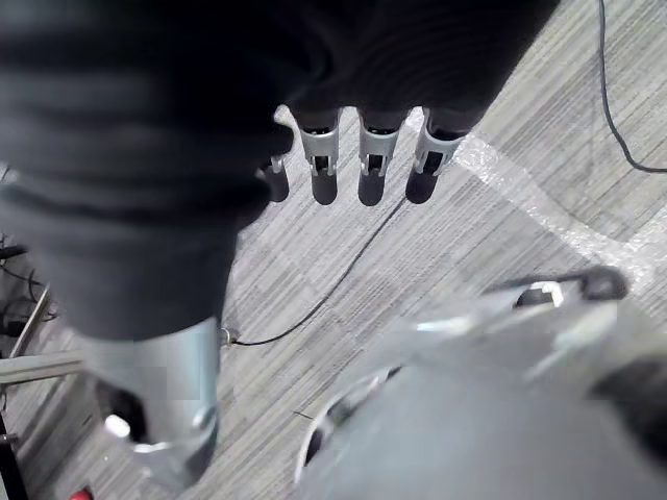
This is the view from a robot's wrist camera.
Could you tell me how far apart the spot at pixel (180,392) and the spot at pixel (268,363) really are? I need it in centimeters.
It comes to 69.1 centimeters.
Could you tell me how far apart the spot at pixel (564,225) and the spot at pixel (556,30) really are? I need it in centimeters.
It comes to 35.4 centimeters.
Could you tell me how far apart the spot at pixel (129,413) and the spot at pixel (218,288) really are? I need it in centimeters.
It comes to 3.5 centimeters.
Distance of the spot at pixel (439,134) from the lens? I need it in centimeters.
Depth: 11.8 centimeters.
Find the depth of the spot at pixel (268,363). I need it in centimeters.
The camera is 72.4 centimeters from the spot at pixel (268,363).
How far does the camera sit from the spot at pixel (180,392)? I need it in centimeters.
Around 7.1 centimeters.
